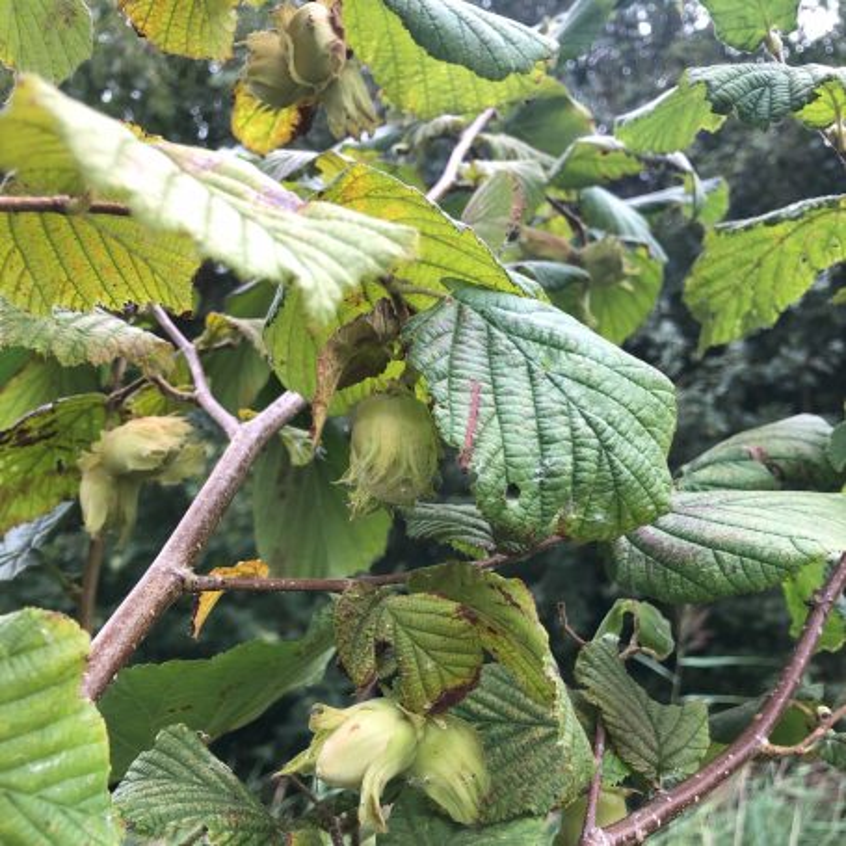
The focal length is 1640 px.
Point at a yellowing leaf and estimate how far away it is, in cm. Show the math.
Location: (264, 121)
Opposite edges: (233, 114), (302, 131)
Size in pixels = sqrt((302 - 233)**2 + (131 - 114)**2) = 71 px
True size ~ 2.5 cm
Depth = focal length * true size / size in pixels = 1640 * 2.5 / 71 = 57.7 cm
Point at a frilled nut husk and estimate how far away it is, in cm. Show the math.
Location: (359, 752)
Opposite edges: (330, 783), (402, 709)
Size in pixels = sqrt((402 - 330)**2 + (783 - 709)**2) = 103 px
True size ~ 2.3 cm
Depth = focal length * true size / size in pixels = 1640 * 2.3 / 103 = 36.6 cm
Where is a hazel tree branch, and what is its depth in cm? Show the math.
Location: (183, 547)
Opposite edges: (86, 692), (290, 391)
Size in pixels = sqrt((290 - 86)**2 + (692 - 391)**2) = 364 px
True size ~ 8.9 cm
Depth = focal length * true size / size in pixels = 1640 * 8.9 / 364 = 40.1 cm
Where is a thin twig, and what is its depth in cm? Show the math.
Location: (335, 584)
Opposite edges: (186, 592), (562, 540)
Size in pixels = sqrt((562 - 186)**2 + (592 - 540)**2) = 380 px
True size ~ 9.0 cm
Depth = focal length * true size / size in pixels = 1640 * 9.0 / 380 = 38.8 cm
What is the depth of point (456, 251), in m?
0.374
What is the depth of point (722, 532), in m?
0.414
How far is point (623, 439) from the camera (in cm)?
36.0
